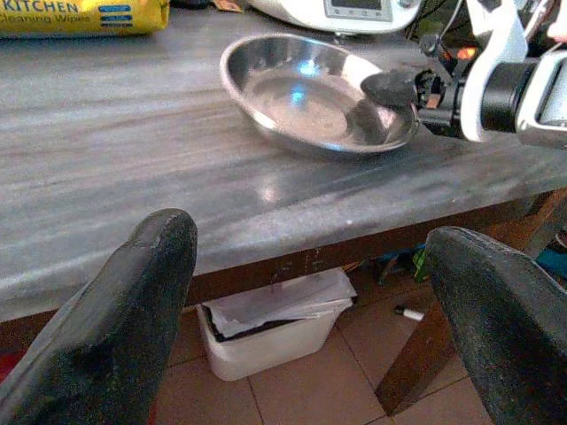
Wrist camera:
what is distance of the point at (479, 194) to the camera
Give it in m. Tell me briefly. 0.26 m or so.
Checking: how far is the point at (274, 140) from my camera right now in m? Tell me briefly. Roughly 0.25 m from the viewpoint.
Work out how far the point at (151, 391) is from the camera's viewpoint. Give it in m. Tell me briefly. Close to 0.07 m.
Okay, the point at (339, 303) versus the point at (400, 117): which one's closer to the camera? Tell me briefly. The point at (400, 117), by the look of it.
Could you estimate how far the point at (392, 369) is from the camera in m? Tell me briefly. About 0.78 m.
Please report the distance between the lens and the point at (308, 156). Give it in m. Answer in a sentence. Its depth is about 0.26 m.
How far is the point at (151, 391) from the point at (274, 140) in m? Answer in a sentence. That's roughly 0.20 m.
